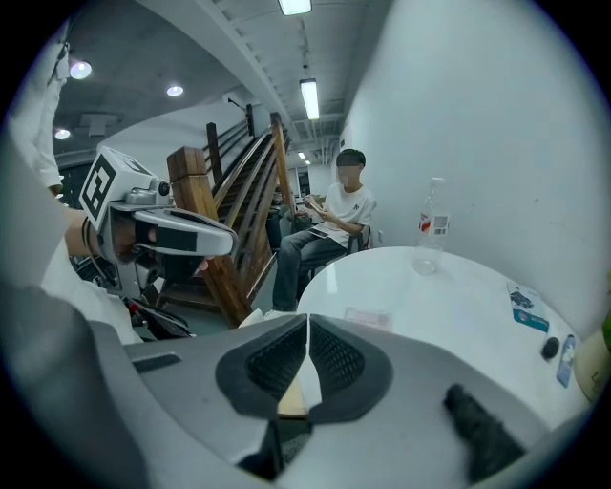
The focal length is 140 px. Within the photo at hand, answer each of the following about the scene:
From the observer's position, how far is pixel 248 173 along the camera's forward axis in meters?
1.397

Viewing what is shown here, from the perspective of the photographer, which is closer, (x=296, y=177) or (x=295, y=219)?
(x=295, y=219)

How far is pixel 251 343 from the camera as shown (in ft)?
0.206

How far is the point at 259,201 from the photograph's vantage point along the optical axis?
1.871 meters

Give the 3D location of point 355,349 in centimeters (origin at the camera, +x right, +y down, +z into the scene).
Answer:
(2.2, 5.2, 6.0)

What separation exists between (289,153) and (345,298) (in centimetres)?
486.8

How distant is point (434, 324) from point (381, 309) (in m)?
0.103

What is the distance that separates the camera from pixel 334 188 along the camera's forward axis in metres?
1.172

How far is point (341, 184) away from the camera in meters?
1.129

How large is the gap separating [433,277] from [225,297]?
3.491 ft

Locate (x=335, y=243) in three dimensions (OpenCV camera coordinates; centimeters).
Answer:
(18.8, -0.8, 105.5)

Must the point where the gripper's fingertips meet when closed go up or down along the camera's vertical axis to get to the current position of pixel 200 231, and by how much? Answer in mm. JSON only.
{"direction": "up", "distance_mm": 65}

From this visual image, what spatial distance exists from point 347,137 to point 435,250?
297.1cm

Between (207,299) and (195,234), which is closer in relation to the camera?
(195,234)

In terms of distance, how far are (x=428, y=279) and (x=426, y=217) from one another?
151 millimetres

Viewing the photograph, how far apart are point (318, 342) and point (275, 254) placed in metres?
2.092

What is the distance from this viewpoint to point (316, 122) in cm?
276.2

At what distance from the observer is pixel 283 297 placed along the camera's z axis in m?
0.861

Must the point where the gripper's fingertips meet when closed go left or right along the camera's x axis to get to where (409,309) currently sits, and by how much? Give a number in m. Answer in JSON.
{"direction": "right", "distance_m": 0.196}

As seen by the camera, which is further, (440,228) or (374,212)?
(374,212)

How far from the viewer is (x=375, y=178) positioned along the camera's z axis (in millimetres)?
1384

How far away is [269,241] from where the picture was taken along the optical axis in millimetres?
2114

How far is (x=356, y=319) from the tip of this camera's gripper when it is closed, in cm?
17.5

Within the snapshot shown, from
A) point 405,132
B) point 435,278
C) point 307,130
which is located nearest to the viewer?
point 435,278

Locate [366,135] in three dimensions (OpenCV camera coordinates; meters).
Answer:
(0.668, -1.302, 1.419)

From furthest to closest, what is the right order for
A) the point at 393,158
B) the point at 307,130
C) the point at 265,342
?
the point at 307,130
the point at 393,158
the point at 265,342

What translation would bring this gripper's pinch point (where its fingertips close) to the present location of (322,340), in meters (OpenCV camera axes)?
(0.015, 0.011, -0.021)
